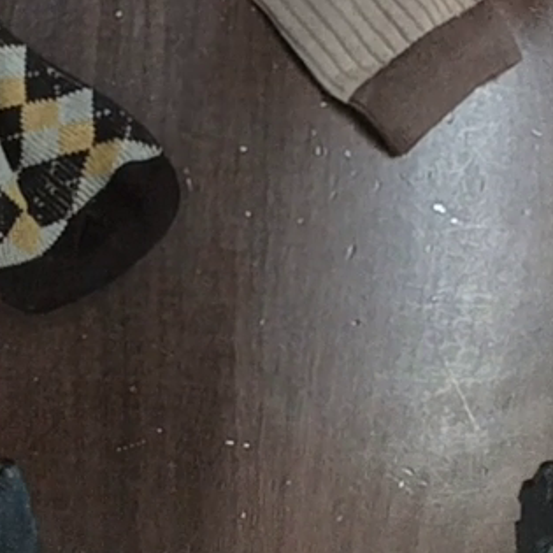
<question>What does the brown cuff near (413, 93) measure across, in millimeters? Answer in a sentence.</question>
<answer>The brown cuff near (413, 93) is roughly 28 millimeters across.</answer>
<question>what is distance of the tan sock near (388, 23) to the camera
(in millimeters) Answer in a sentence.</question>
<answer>The camera is separated from the tan sock near (388, 23) by 214 millimeters.</answer>
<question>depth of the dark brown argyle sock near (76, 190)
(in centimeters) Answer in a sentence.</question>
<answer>The depth of the dark brown argyle sock near (76, 190) is 19.5 centimeters.</answer>
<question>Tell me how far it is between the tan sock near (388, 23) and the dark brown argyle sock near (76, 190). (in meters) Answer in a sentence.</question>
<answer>Measured in 3D, the distance from the tan sock near (388, 23) to the dark brown argyle sock near (76, 190) is 0.129 meters.</answer>
